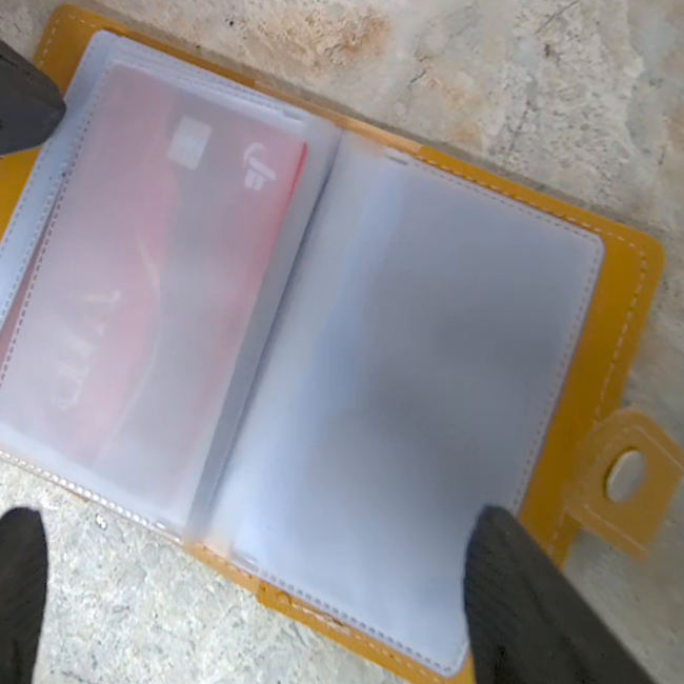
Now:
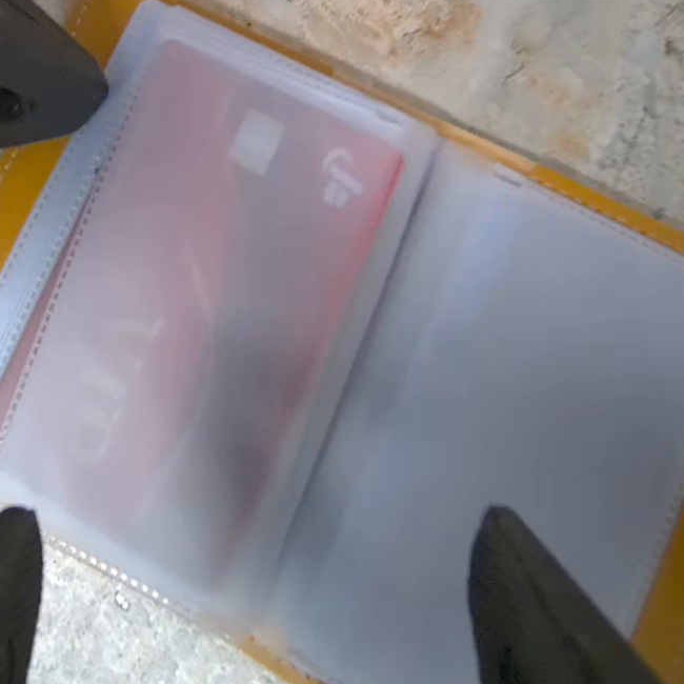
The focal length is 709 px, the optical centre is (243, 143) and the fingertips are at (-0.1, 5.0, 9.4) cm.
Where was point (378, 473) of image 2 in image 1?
[299, 407]
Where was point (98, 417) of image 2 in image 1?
[71, 372]
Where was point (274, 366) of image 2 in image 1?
[209, 323]
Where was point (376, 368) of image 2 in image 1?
[295, 321]
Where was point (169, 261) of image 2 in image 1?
[124, 242]
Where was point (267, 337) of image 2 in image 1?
[203, 299]
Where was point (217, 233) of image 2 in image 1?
[161, 217]
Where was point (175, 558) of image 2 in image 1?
[137, 481]
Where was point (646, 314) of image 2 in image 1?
[513, 262]
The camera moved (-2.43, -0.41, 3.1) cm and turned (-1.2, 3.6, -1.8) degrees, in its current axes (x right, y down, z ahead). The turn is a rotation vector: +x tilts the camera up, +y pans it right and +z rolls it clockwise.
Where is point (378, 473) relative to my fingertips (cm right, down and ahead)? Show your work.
Same point in image 1: (299, 407)
Lens distortion: small
Corrected for the turn = (299, 407) rotated by (1.2, -3.6, 1.8) degrees = (246, 390)
Parallax in x = 246 − 378 = -132 px
Pixels from centre = 246 − 243 = 3 px
Depth = (focal length × move right − pixels from centre × move ahead) ÷ parallax = (709 × (-2.43) − 3 × 3.1) ÷ (-132) = (-1722.87 − 9.3) ÷ (-132) = -1732.17 ÷ (-132) = 13.1 cm
Right of the camera ≈ 2.5 cm
Down from the camera ≈ 5.7 cm
Offset = (right, down, depth) − fingertips = (2.5, 5.7, 13.1) − (-0.1, 5.0, 9.4) = (2.6, 0.7, 3.7) cm
Between the fingers? no
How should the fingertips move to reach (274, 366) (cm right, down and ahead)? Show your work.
Same point in image 1: (209, 323)
Lens distortion: small
Corrected for the turn = (209, 323) rotated by (1.2, -3.6, 1.8) degrees = (159, 306)
Parallax in x = 159 − 274 = -115 px
Pixels from centre = 159 − 243 = -84 px
Depth = (focal length × move right − pixels from centre × move ahead) ÷ parallax = (709 × (-2.43) − (-84) × 3.1) ÷ (-115) = (-1722.87 − (-260.4)) ÷ (-115) = -1462.47 ÷ (-115) = 12.7 cm
Right of the camera ≈ 0.6 cm
Down from the camera ≈ 3.7 cm
Offset = (right, down, depth) − fingertips = (0.6, 3.7, 12.7) − (-0.1, 5.0, 9.4) = (0.7, -1.3, 3.3) cm
Between the fingers? no
